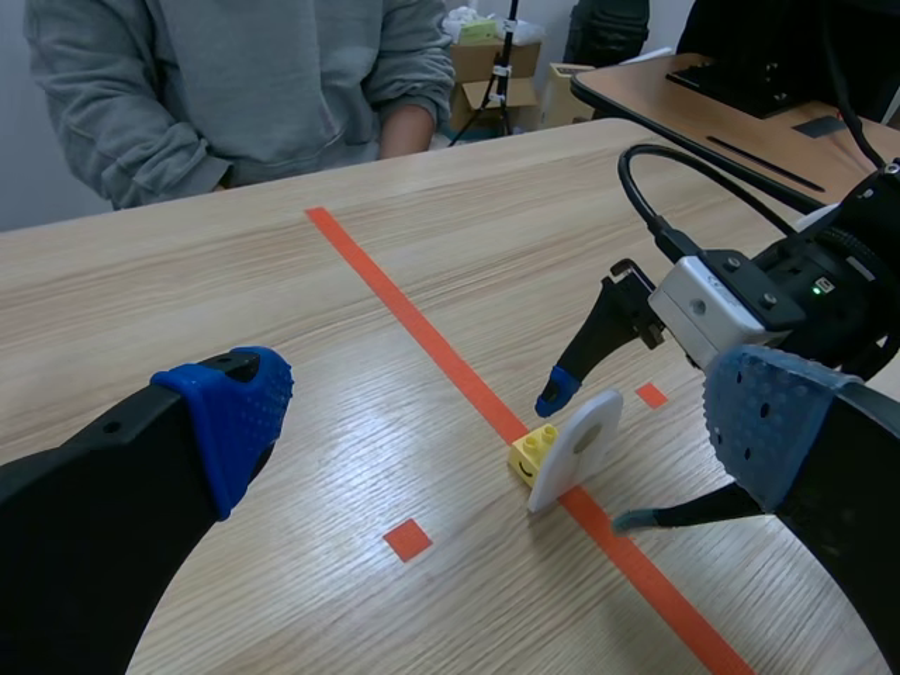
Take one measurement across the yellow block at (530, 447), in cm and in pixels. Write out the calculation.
Actual span ~ 3.1 cm
Opposite edges: (518, 474), (540, 428)
Span in pixels = sqrt((540 - 518)**2 + (474 - 428)**2) = 51 px
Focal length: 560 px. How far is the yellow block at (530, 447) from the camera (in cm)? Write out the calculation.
Distance = focal length * actual span / span in pixels = 560 * 3.1 / 51 = 34.0 cm
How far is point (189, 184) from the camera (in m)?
0.68
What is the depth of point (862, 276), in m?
0.24
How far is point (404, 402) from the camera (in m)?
0.38
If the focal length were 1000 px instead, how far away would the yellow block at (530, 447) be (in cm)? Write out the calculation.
Distance = focal length * actual span / span in pixels = 1000 * 3.1 / 51 = 60.8 cm
